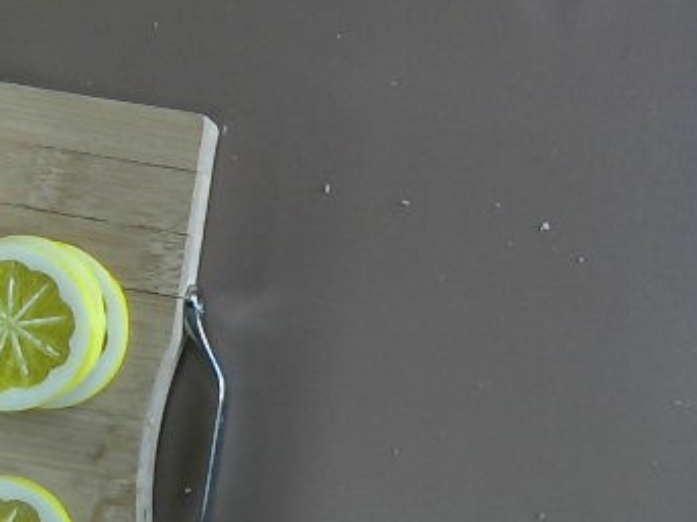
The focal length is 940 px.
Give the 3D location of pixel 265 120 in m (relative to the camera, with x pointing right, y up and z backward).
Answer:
(-0.030, 0.051, -0.356)

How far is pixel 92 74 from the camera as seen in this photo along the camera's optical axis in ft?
1.19

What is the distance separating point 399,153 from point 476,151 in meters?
0.03

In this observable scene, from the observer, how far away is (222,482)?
0.35m

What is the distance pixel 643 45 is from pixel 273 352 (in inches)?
6.93

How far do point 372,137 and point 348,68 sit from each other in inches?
1.05

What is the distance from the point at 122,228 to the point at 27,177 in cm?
3.8

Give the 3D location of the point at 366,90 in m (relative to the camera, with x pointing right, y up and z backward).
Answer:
(0.007, 0.062, -0.353)

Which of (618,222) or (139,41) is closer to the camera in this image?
(618,222)

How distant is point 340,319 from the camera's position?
1.143ft

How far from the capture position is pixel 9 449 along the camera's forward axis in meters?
0.34

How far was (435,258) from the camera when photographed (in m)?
0.35

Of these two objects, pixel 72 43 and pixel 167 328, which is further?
pixel 72 43

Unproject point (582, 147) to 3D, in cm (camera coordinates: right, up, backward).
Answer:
(8.6, 4.2, -34.3)

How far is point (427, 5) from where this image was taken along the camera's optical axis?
0.35 metres

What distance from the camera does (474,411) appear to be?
341 mm

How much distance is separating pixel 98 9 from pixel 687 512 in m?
0.29

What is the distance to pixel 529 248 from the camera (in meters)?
0.34

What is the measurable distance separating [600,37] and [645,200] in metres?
0.06

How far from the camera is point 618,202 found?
0.34m
